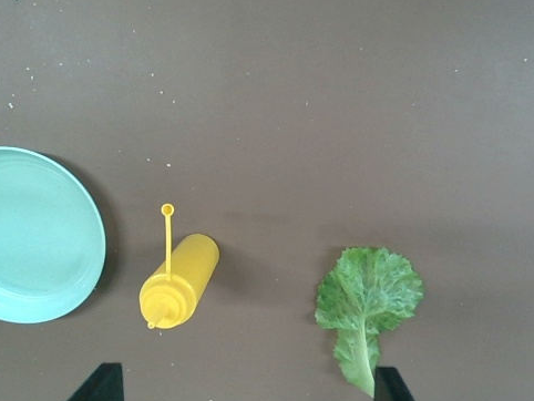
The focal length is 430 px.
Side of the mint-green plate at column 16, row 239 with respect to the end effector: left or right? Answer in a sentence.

From the hand's current position, the mint-green plate is to the left.

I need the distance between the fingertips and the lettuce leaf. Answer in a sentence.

The distance separating the lettuce leaf from the fingertips is 13.2 inches.

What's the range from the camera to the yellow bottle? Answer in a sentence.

The estimated depth of the yellow bottle from the camera is 13.5 inches.

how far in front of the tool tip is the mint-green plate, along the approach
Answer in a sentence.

Looking down the gripper's axis, the fingertips are behind the mint-green plate by 12.9 inches.

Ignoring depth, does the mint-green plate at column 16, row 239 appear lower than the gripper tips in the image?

No.

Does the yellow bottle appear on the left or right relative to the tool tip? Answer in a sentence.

To reach the yellow bottle, the hand has to go left.

